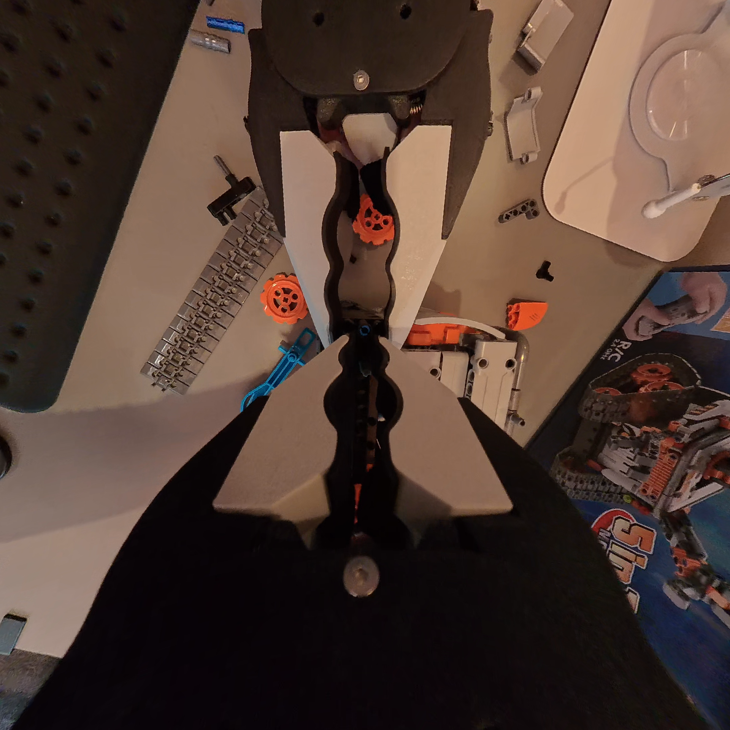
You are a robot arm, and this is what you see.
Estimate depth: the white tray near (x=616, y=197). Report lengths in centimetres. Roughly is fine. 27
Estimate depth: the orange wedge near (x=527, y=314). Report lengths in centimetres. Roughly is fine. 28
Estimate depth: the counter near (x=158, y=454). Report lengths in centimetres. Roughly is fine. 28
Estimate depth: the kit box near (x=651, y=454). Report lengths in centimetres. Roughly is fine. 23
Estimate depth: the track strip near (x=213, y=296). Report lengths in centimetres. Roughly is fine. 25
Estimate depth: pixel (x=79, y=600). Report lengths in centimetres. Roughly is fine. 30
